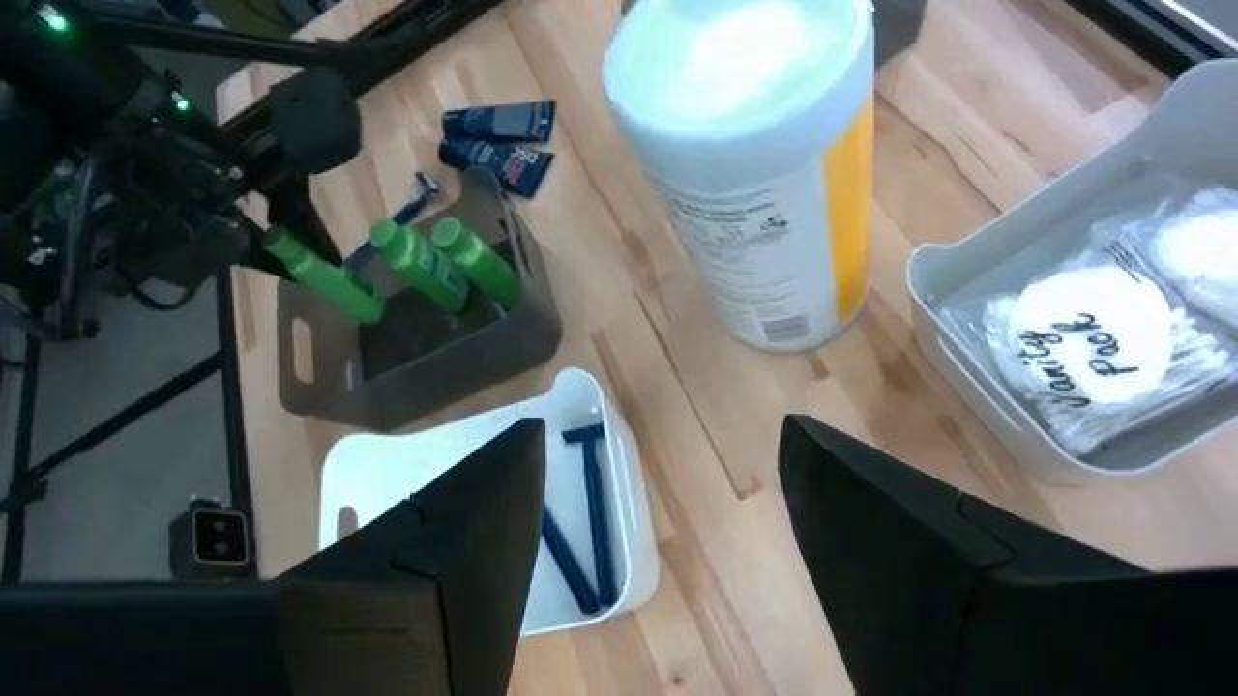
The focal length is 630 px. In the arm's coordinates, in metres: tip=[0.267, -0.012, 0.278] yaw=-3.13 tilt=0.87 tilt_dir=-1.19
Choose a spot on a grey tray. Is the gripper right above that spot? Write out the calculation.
Grey tray: pixel (407, 387)
Going straight down, the gripper lands at: (837, 580)
Gap right in the picture: about -0.257 m
Gap up in the picture: about 0.124 m
Picture right, in the arm's axes = (cos(yaw), sin(yaw)) = (cos(-3.13), sin(-3.13)) = (-1.000, -0.012)
Picture up, in the arm's axes = (-sin(yaw), cos(yaw)) = (0.012, -1.000)
Move = gap right * picture right + gap up * picture up = -0.257 * (-1.000, -0.012) + 0.124 * (0.012, -1.000) = (0.258, -0.121) m
New position = tip + move = (0.267, -0.012) + (0.258, -0.121) = (0.525, -0.133) m
Length of the move = sqrt(0.258^2 + (-0.121)^2) = 0.285 m
Lined up (within 0.02 m)? 0.285 >= 0.02, so no
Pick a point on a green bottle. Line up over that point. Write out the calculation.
Green bottle: pixel (418, 261)
Going straight down, the gripper lands at: (837, 580)
Gap right in the picture: about -0.252 m
Gap up in the picture: about 0.216 m
Picture right, in the arm's axes = (cos(yaw), sin(yaw)) = (cos(-3.13), sin(-3.13)) = (-1.000, -0.012)
Picture up, in the arm's axes = (-sin(yaw), cos(yaw)) = (0.012, -1.000)
Move = gap right * picture right + gap up * picture up = -0.252 * (-1.000, -0.012) + 0.216 * (0.012, -1.000) = (0.255, -0.213) m
New position = tip + move = (0.267, -0.012) + (0.255, -0.213) = (0.522, -0.225) m
Length of the move = sqrt(0.255^2 + (-0.213)^2) = 0.332 m
Lined up to begin with (within 0.02 m)? 0.332 >= 0.02, so no
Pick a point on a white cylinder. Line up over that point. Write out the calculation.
White cylinder: pixel (737, 76)
Going straight down, the gripper lands at: (837, 580)
Gap right in the picture: about 0.006 m, after correcting for the viewing angle (in raw pixels, the point is left of the landing spot)
Gap up in the picture: about 0.162 m
Picture right, in the arm's axes = (cos(yaw), sin(yaw)) = (cos(-3.13), sin(-3.13)) = (-1.000, -0.012)
Picture up, in the arm's axes = (-sin(yaw), cos(yaw)) = (0.012, -1.000)
Move = gap right * picture right + gap up * picture up = 0.006 * (-1.000, -0.012) + 0.162 * (0.012, -1.000) = (-0.004, -0.162) m
New position = tip + move = (0.267, -0.012) + (-0.004, -0.162) = (0.263, -0.174) m
Length of the move = sqrt((-0.004)^2 + (-0.162)^2) = 0.162 m
Lined up to begin with (within 0.02 m)? 0.162 >= 0.02, so no
